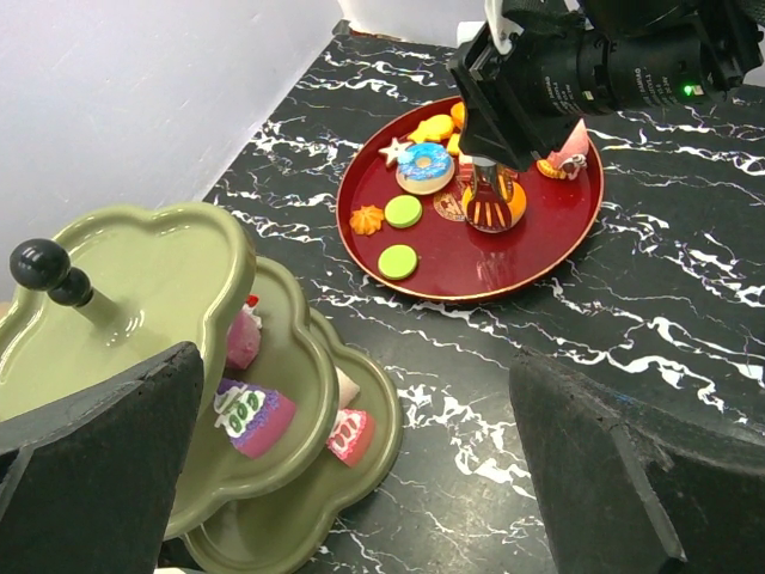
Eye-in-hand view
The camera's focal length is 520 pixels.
Q1. I need the 3D location of the pink cake slice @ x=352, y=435 in the camera's coordinate frame (x forward, y left, z up). What is it in cm?
A1. (46.7, 0.9, -13.0)

